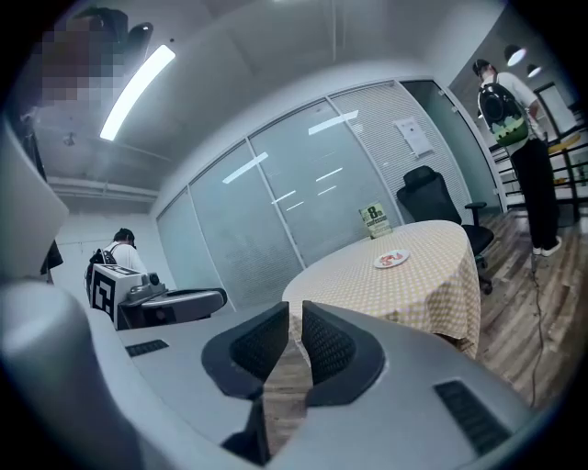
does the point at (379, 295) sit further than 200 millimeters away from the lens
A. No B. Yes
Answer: B
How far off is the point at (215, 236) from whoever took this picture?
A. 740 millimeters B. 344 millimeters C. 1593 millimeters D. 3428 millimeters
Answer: C
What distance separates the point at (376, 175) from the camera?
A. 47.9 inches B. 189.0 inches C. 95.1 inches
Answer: A
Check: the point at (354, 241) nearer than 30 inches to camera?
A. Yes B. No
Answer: B
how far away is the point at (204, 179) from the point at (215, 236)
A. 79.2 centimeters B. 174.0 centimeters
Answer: A
